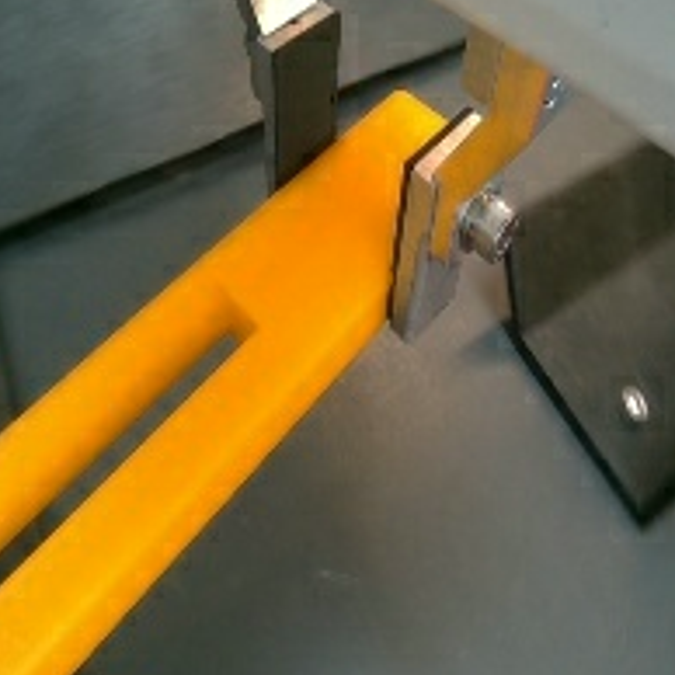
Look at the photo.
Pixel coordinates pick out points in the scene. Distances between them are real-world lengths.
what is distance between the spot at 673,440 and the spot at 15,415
approximately 27.2cm

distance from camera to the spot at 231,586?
approximately 19.5cm

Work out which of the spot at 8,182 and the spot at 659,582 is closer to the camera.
the spot at 659,582

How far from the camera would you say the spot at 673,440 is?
approximately 23.2cm

